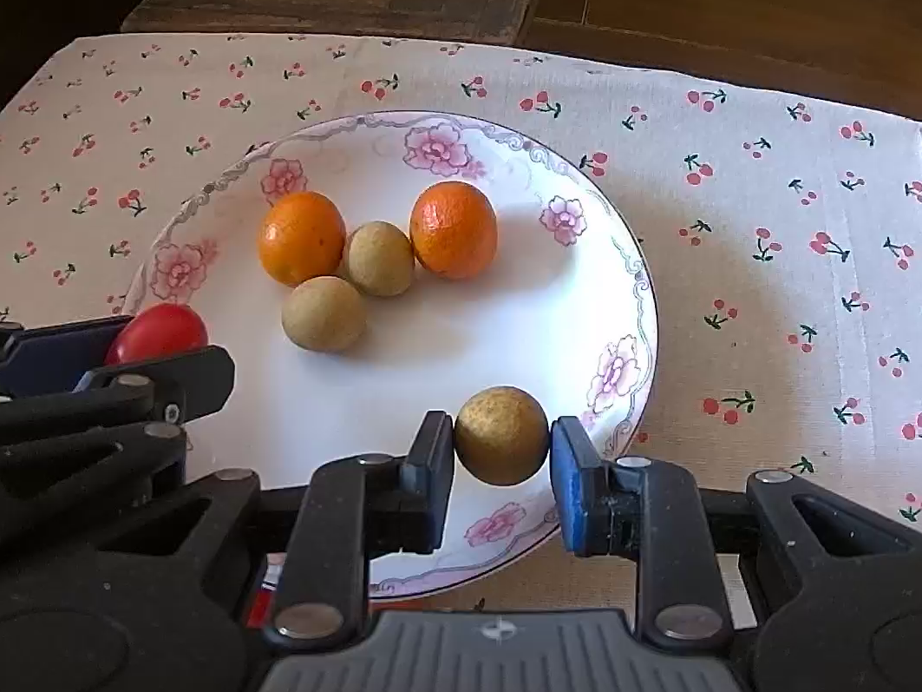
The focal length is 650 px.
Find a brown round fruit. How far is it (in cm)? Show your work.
Location: (501, 434)
Edges: (501, 386), (501, 486)
Size in the image = 486 - 386 = 100 px
Actual size: about 2.2 cm
Distance from the camera = focal length * actual size / size in the image = 650 * 2.2 / 100 = 14.3 cm
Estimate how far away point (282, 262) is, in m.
0.224
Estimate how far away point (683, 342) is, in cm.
23.1
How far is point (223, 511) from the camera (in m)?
0.077
